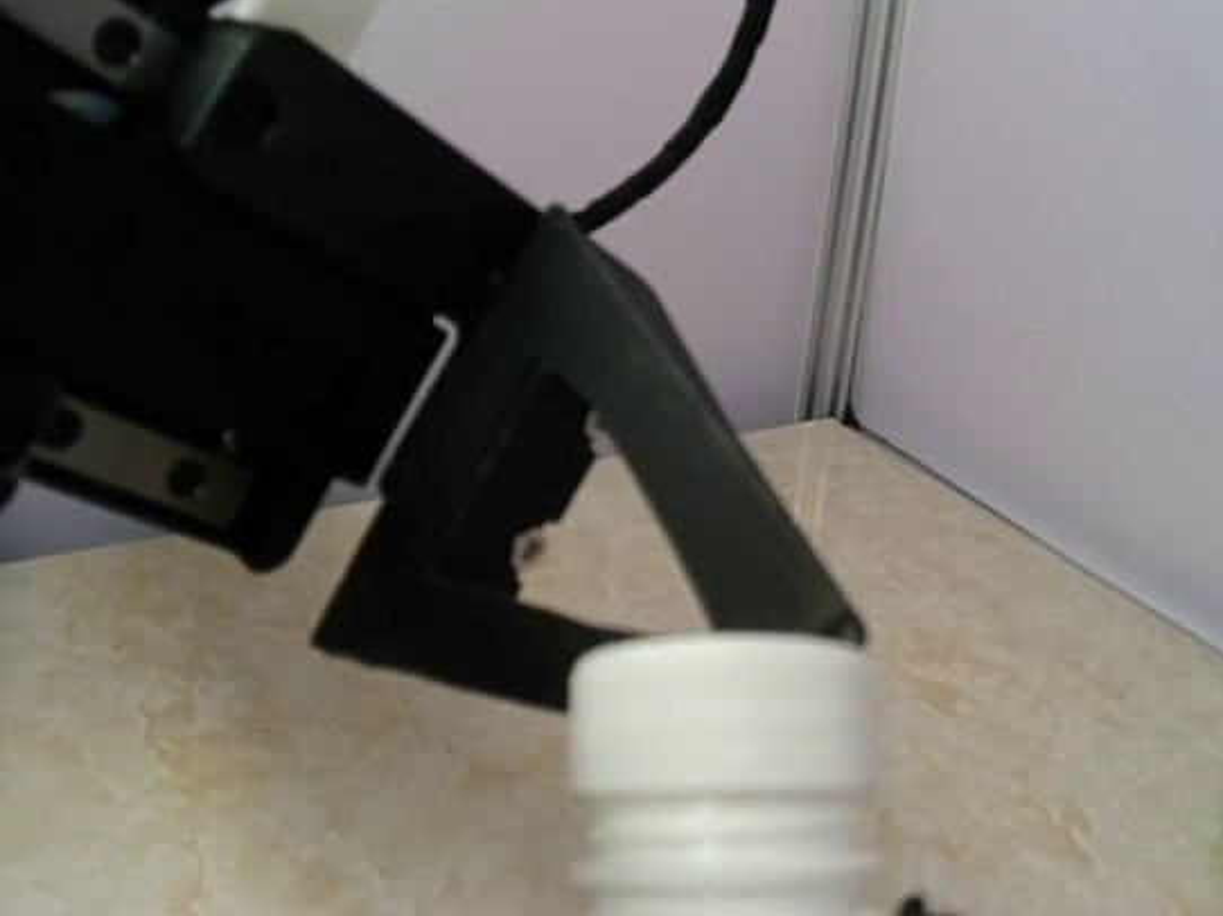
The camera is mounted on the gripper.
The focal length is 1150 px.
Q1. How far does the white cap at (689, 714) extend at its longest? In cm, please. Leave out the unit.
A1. 2.4

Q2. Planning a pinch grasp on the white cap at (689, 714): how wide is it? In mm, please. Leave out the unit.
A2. 12

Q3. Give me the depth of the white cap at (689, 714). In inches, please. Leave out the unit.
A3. 3.2

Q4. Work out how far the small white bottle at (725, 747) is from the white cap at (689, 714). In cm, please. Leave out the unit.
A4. 0.4

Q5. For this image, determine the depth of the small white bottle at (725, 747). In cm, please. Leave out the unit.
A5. 8.0

